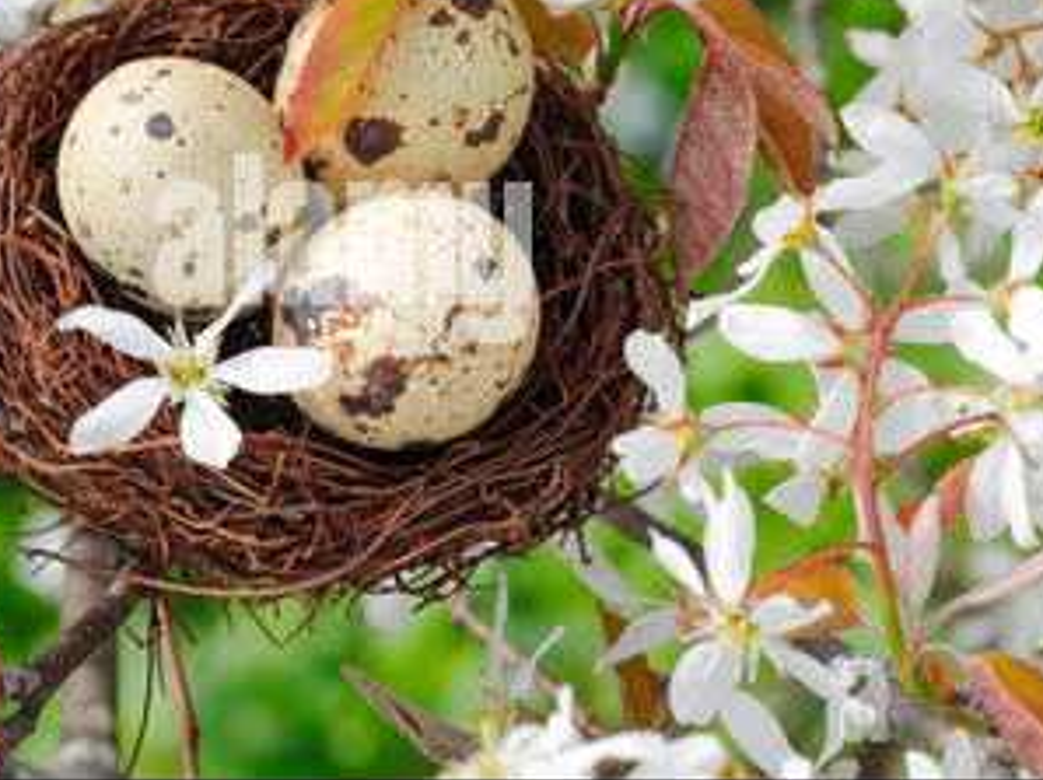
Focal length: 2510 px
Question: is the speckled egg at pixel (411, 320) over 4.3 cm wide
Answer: No.

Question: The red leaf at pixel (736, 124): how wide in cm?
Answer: 1.5

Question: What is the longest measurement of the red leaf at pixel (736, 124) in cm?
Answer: 2.9

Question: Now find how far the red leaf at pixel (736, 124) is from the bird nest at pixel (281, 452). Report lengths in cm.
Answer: 5.8

